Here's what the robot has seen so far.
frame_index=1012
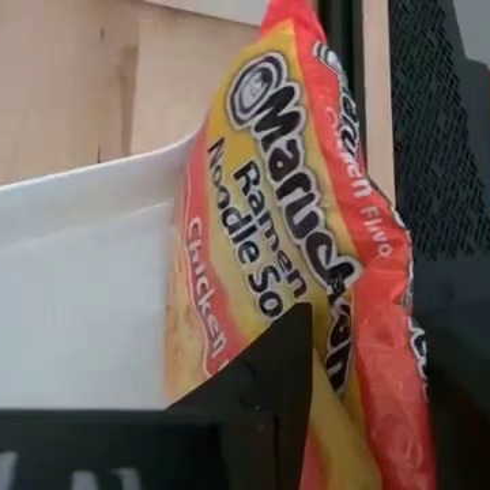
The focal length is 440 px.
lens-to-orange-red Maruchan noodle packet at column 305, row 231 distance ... 103mm
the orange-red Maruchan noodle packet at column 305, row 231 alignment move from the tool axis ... 11mm to the left, then 23mm up
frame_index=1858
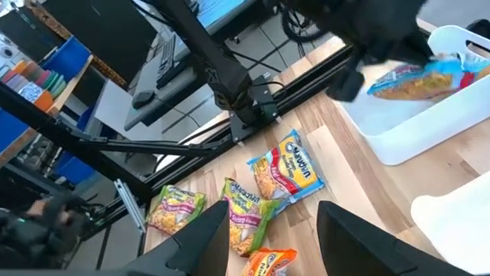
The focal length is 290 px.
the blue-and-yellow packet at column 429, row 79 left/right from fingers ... 243mm to the right
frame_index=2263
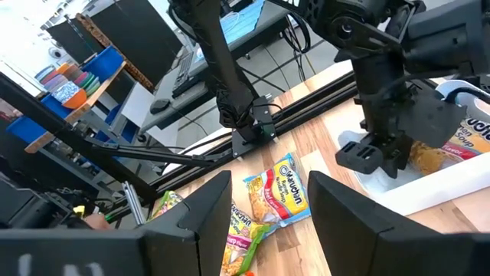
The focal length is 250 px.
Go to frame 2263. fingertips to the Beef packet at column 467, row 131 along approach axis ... 210mm
